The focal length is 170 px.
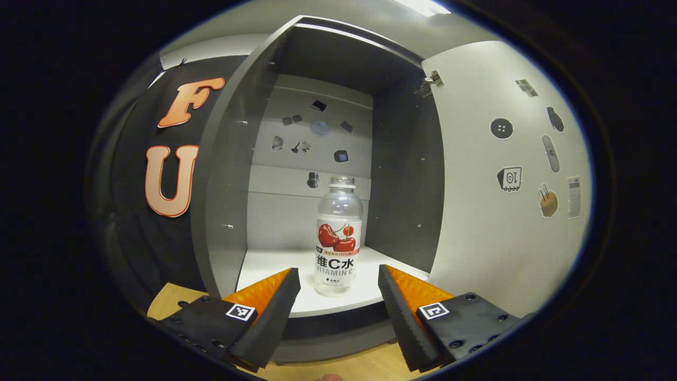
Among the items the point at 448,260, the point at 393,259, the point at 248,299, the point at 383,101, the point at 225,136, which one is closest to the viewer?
the point at 248,299

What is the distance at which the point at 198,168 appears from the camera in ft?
0.345

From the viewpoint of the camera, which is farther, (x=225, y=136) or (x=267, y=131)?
(x=267, y=131)

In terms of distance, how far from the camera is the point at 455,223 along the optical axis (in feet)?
0.786

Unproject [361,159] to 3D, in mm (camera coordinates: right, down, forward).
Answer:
(78, -124, 525)

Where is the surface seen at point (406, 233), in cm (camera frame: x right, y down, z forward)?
(16.3, 10.7, 36.2)

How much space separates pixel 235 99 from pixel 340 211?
0.201 metres

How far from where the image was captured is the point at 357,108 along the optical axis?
529 millimetres

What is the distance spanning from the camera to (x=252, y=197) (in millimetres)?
395

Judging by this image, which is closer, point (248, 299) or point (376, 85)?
point (248, 299)

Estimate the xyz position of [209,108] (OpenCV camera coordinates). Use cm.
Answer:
(-51.4, -38.9, 45.1)

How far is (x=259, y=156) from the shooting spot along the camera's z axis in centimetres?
40.6

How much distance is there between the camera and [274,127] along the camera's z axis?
16.63 inches

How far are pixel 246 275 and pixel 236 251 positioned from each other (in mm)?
55

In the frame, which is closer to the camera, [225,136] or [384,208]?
[225,136]

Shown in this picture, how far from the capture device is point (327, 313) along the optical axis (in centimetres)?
18.6

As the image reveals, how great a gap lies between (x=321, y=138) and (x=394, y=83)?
1.072ft

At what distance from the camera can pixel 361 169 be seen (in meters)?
0.522

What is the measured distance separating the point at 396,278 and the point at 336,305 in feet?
0.441

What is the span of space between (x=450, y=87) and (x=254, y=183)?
21.09 inches

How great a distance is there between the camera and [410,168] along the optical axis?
37.6 cm

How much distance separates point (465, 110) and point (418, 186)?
0.216 meters

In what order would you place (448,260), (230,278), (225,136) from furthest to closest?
(448,260) > (230,278) > (225,136)
